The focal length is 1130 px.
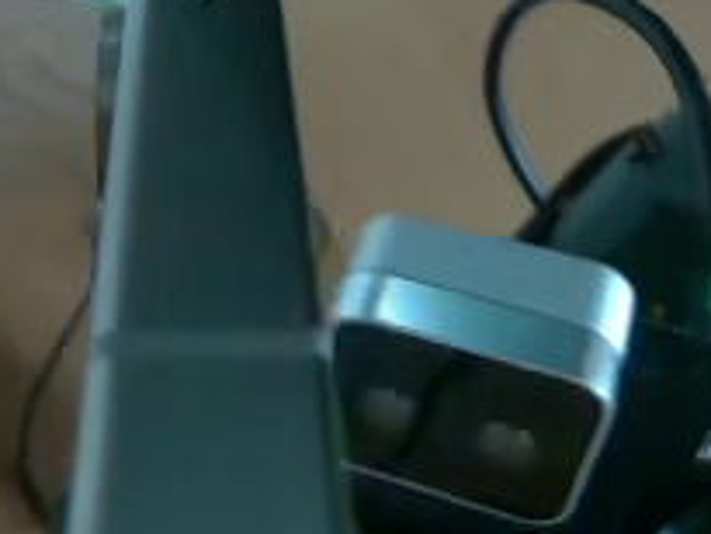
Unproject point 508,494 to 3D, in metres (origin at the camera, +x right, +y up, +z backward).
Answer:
(0.024, -0.036, -0.187)

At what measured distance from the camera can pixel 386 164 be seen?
1.05 meters

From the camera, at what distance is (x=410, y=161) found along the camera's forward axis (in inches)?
41.16

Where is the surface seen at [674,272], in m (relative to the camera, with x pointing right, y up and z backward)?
(0.066, -0.001, -0.246)

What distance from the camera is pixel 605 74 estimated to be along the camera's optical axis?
0.98m

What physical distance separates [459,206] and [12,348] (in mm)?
541

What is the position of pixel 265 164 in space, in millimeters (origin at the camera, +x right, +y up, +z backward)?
(-8, 9, -95)

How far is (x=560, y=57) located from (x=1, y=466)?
634 mm

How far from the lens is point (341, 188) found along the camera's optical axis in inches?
42.25

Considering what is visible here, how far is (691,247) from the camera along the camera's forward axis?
24.5 centimetres

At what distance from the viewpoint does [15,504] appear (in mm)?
525

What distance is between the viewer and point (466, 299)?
0.17m

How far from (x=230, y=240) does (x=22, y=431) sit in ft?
1.63

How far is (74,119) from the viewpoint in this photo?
758 mm

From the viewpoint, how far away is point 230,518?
0.235 ft
